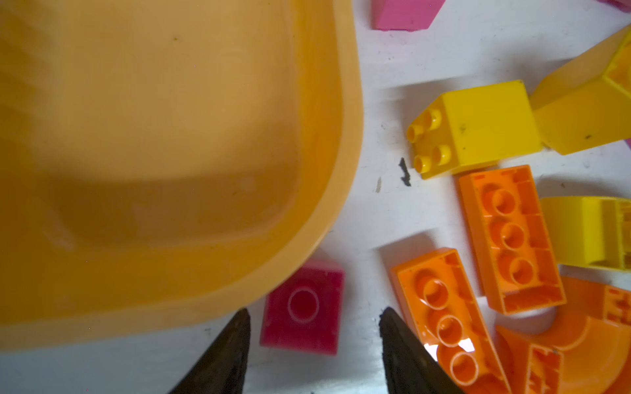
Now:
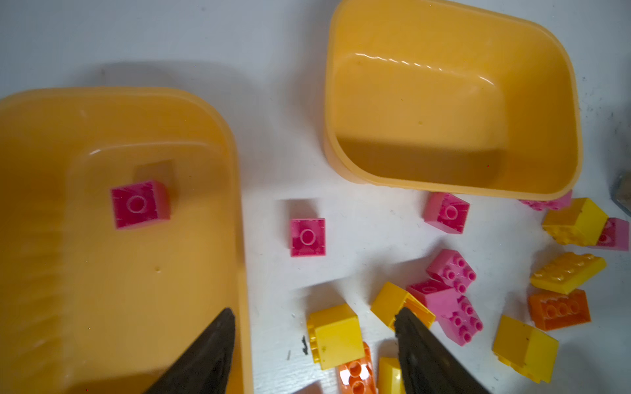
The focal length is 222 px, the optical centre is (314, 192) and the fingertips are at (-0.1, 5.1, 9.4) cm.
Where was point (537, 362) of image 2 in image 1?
out of view
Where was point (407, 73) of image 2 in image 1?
out of view
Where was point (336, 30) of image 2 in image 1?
out of view
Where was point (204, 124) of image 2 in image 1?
out of view
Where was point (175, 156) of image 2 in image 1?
out of view
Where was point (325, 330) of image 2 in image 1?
[465, 95]
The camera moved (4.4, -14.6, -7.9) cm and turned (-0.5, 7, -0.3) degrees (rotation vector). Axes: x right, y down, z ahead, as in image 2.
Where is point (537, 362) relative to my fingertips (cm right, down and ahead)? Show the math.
Same point in image 1: out of view, so can't triangulate
Estimated depth ≈ 21.0 cm
Right of the camera ≈ 21.2 cm
Down from the camera ≈ 15.1 cm
From the fingertips = (right, down, depth) - fingertips = (21.2, 15.1, 21.0) - (-0.1, 5.1, 9.4) = (21.3, 10.0, 11.6) cm
Would closing now pinch that exact spot? no
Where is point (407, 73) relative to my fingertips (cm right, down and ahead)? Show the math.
Same point in image 1: out of view, so can't triangulate
Estimated depth ≈ 25.7 cm
Right of the camera ≈ 10.8 cm
Down from the camera ≈ -12.9 cm
From the fingertips = (right, down, depth) - fingertips = (10.8, -12.9, 25.7) - (-0.1, 5.1, 9.4) = (10.9, -18.0, 16.3) cm
Would closing now pinch that exact spot? no
